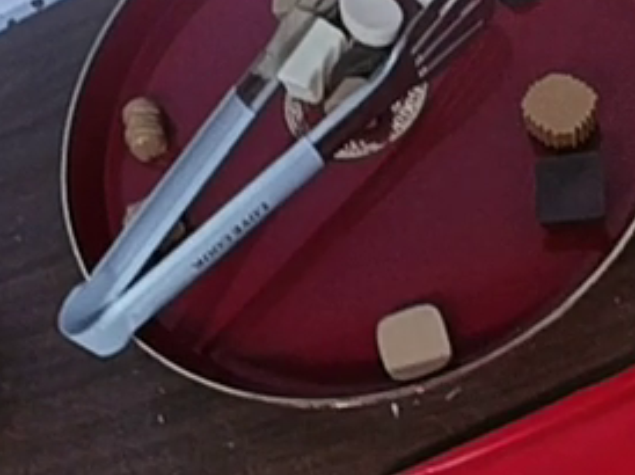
### Is the distance from the camera to the spot at column 573, row 399 greater than the distance to the spot at column 325, row 45?
no

### Is the distance from the camera to the chocolate located at column 415, row 339 greater than the distance to the spot at column 376, row 10?
no

### Is the distance from the camera to the spot at column 508, row 450 greater than the distance to the spot at column 290, row 316?
no

### Is the distance from the camera to the spot at column 307, row 59 greater than the distance to the spot at column 624, row 114?
yes

### How far off is the round tray located at column 473, row 258 from whoever took this picture?
~31.3 cm

